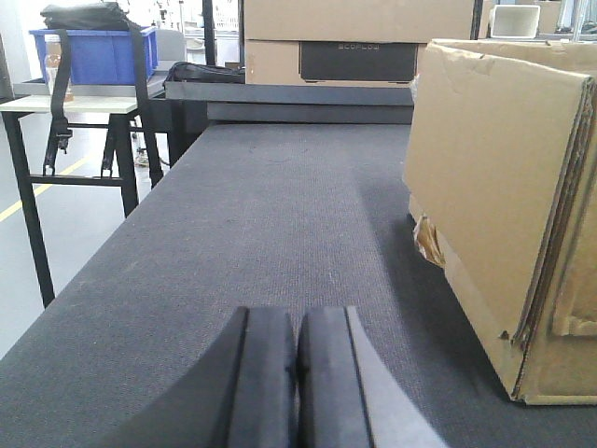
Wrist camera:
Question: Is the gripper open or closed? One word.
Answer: Closed

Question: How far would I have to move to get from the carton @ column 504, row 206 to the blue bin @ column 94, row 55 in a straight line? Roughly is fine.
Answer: 1.32 m

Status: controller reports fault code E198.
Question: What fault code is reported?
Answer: The reported fault code is E198.

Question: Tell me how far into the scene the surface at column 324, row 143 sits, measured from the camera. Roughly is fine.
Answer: 0.84 m

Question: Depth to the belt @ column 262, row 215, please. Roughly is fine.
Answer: 0.56 m

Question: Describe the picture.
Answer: A gripper points along a dark, flat belt-like surface with a cardboard box on the right, another box at the back, and a small table and a blue bin on the left.

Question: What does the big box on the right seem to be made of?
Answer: Brown cardboard

